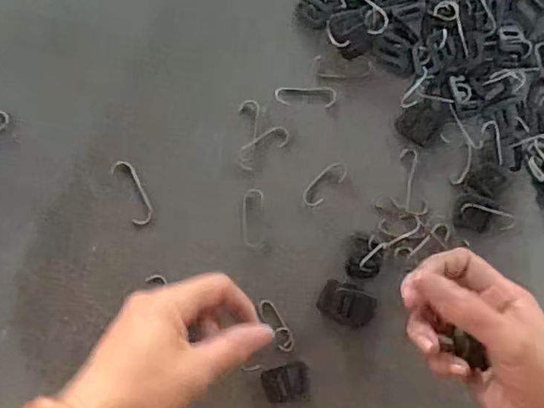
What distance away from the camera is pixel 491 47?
0.435 metres

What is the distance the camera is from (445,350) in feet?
1.157

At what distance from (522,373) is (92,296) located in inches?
10.98

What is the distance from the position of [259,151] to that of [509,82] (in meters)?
0.194

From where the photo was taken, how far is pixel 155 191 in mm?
418

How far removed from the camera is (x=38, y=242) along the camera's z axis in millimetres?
406

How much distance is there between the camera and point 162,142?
0.418 metres

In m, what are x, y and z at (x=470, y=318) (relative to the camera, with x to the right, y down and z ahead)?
(0.106, 0.061, 0.310)

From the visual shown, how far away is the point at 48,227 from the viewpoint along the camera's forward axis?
1.338 ft

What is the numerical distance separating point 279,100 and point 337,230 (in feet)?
0.340

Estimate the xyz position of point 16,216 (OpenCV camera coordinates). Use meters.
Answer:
(-0.177, 0.008, 0.405)

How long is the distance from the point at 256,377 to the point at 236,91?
20.6 centimetres

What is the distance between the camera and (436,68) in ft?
1.414

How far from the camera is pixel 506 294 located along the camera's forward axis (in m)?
0.335

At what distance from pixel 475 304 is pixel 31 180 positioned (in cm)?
30.1

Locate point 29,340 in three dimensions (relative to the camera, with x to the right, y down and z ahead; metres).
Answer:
(-0.169, 0.095, 0.406)

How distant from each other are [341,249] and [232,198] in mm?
88

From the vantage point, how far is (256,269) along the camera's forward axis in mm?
421
